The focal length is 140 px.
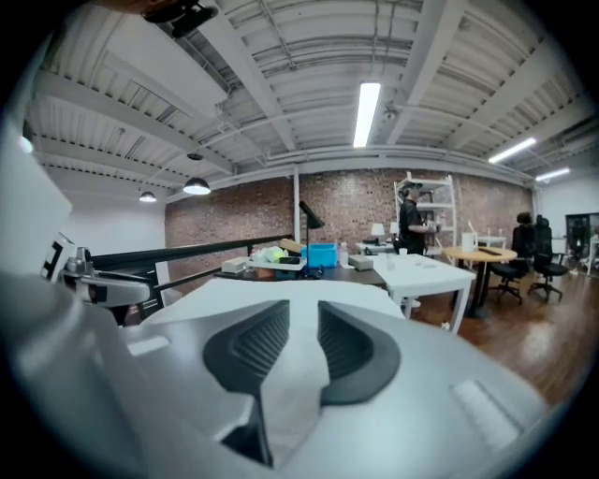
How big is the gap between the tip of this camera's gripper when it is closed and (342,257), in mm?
1088

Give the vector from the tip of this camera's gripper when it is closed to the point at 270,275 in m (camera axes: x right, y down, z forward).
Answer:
(-0.207, 0.237, 0.815)

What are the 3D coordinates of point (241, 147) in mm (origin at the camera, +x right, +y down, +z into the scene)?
(-1370, -1934, 2764)

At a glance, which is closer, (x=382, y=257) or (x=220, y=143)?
(x=382, y=257)

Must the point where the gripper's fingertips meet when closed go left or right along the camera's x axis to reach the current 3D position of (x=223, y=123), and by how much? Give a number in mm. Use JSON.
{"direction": "left", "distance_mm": 1163}

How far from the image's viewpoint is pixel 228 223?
11.856 ft

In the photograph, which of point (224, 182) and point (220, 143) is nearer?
point (220, 143)

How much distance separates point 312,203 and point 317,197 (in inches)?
6.83

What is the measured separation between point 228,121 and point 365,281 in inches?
105.20

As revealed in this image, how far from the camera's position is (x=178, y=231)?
4.287 m

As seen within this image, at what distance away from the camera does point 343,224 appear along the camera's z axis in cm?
287.5

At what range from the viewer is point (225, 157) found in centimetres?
310.7

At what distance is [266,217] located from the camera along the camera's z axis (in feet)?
10.881

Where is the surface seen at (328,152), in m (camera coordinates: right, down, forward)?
(0.546, -1.614, 2.568)

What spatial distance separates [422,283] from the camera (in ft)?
1.948

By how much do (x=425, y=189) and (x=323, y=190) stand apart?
217.5cm

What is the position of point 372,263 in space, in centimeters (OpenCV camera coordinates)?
(51.1, 22.3, 95.0)

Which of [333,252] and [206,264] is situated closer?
[333,252]

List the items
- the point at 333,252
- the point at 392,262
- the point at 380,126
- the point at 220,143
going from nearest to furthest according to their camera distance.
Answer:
the point at 392,262
the point at 333,252
the point at 380,126
the point at 220,143

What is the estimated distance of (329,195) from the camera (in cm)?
295.2

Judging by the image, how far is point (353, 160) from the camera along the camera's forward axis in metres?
2.798

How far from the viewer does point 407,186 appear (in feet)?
5.080

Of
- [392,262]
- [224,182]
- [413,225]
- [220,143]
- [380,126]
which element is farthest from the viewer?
[224,182]

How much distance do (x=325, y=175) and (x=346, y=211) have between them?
0.944 metres

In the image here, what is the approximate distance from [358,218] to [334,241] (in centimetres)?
70.4

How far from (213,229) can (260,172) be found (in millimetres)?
2178

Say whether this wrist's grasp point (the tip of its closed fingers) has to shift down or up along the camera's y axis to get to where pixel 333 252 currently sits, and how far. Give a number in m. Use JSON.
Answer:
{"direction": "down", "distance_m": 0.104}
